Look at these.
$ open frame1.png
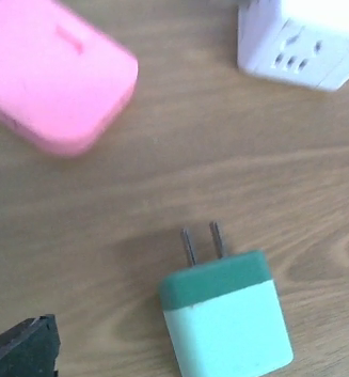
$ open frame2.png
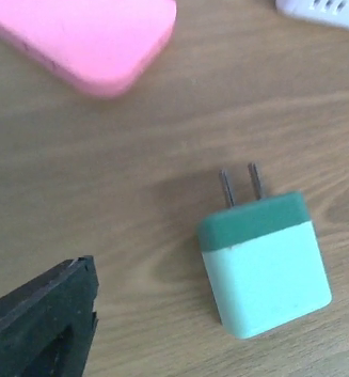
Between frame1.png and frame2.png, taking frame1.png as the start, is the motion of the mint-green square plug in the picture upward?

Yes.

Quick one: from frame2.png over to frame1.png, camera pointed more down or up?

Up.

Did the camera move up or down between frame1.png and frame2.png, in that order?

Down.

